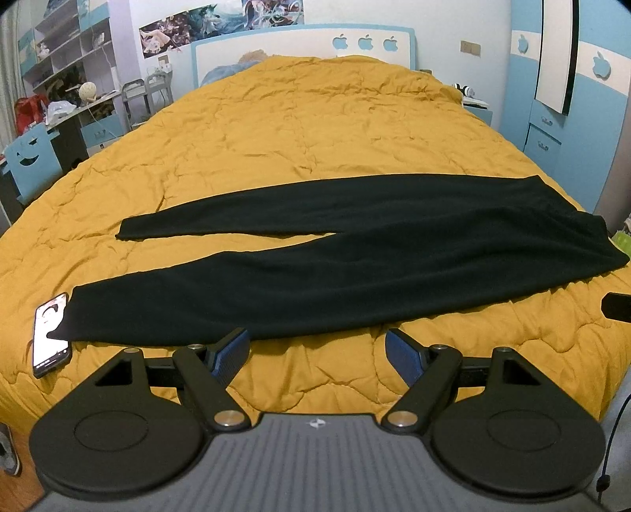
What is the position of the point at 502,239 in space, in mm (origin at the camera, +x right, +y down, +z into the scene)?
(262, -31, 353)

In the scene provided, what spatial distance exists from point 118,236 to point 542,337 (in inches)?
26.36

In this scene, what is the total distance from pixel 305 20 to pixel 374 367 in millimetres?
2147

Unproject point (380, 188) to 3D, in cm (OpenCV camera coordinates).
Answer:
(11.6, -13.2, 51.0)

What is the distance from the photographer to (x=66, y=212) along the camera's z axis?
0.54 meters

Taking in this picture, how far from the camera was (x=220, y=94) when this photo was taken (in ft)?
3.94

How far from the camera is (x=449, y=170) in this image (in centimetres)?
59.0

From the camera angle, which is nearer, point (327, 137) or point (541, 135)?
point (327, 137)

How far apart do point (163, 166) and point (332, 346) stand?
0.69m

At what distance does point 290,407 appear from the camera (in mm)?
233

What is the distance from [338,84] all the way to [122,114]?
1.49m

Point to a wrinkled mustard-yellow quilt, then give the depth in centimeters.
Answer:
[316, 130], 83.4 centimeters

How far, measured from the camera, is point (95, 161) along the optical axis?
28.19 inches

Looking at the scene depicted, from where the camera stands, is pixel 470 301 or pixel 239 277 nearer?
pixel 470 301

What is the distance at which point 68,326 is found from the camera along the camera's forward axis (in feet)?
0.90

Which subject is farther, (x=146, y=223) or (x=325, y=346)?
(x=146, y=223)

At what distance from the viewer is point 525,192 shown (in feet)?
1.68

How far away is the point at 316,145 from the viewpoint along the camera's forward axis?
728 millimetres
